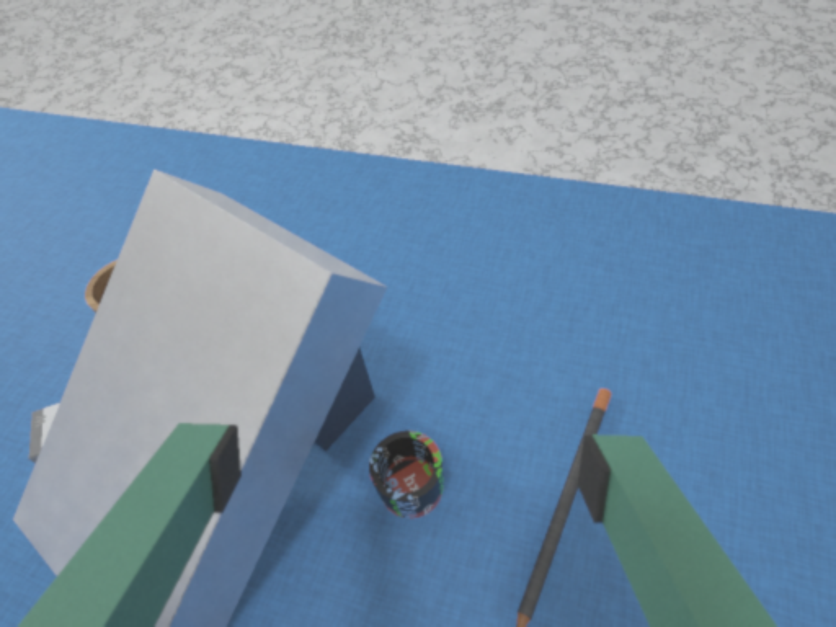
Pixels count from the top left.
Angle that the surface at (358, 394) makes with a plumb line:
0 degrees
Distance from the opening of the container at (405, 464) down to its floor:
25 millimeters
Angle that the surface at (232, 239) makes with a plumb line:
52 degrees
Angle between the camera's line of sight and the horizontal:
52 degrees
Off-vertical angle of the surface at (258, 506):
0 degrees
